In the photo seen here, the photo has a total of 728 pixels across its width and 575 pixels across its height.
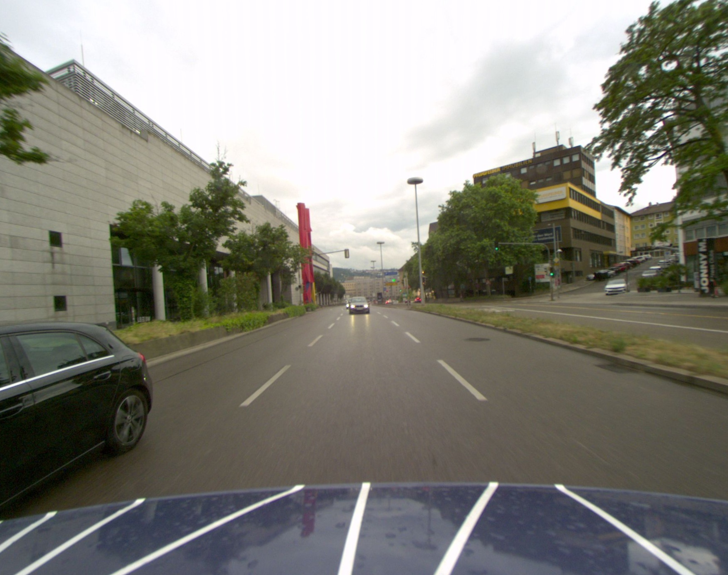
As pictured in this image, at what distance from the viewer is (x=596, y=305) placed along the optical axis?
84.2ft

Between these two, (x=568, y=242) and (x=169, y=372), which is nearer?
(x=169, y=372)

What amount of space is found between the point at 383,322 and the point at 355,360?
10710 mm

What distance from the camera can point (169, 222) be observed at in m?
17.8

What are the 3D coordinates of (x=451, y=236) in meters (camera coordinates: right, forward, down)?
(13.02, 55.36, -7.48)

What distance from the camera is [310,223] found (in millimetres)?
59664

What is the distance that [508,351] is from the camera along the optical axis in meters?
9.38

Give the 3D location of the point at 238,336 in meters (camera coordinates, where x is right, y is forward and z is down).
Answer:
(-5.00, 15.12, 1.98)

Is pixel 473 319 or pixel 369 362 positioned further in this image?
pixel 473 319

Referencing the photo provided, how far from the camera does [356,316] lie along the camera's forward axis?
27.9 m

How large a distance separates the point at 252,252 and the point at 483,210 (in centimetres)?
3646

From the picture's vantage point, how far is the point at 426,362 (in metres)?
8.57

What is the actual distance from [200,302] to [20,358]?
18.5m

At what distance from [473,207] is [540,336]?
4652 centimetres

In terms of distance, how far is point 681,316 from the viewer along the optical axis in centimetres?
1589

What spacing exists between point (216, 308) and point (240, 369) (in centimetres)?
1298

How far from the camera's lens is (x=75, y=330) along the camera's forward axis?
61.0 ft

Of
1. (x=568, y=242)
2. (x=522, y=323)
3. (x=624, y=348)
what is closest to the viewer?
(x=624, y=348)

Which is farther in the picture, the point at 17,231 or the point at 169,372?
the point at 17,231

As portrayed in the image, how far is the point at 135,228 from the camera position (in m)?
17.5

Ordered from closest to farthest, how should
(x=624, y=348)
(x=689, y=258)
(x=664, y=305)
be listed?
(x=624, y=348) < (x=664, y=305) < (x=689, y=258)

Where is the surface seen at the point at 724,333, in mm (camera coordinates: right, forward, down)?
(10416, 10729, 1324)

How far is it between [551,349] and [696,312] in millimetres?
13535
